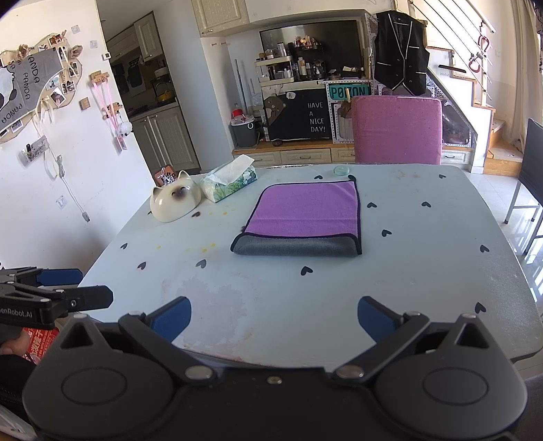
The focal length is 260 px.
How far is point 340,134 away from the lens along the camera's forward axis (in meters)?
2.166

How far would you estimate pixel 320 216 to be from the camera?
2.129 ft

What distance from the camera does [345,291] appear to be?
461 millimetres

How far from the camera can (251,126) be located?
2438mm

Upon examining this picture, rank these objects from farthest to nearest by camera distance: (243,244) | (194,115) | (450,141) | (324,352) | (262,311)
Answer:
(194,115) → (450,141) → (243,244) → (262,311) → (324,352)

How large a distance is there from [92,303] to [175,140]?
110.20 inches

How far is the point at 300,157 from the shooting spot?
7.878 ft

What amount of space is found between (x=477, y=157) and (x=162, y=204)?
8.575ft

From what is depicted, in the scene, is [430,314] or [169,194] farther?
[169,194]

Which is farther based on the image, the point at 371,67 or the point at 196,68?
the point at 196,68

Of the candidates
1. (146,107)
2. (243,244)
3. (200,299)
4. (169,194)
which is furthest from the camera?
(146,107)

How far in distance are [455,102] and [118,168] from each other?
2579 mm

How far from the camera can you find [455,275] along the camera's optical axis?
418 mm

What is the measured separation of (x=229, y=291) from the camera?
516 millimetres

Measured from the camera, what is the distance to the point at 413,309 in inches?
15.40

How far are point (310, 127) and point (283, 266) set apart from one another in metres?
1.994

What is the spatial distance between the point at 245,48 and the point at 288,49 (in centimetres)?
55.2

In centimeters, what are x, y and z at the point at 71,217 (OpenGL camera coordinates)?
(-98.3, 2.9, -98.5)

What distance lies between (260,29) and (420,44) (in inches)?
59.44

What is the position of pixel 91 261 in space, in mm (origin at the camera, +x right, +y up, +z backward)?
(-941, -198, -1097)

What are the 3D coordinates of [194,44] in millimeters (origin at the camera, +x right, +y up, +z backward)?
(-705, 1618, -1875)

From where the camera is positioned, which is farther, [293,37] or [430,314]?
[293,37]

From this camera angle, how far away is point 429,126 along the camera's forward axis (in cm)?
167.5
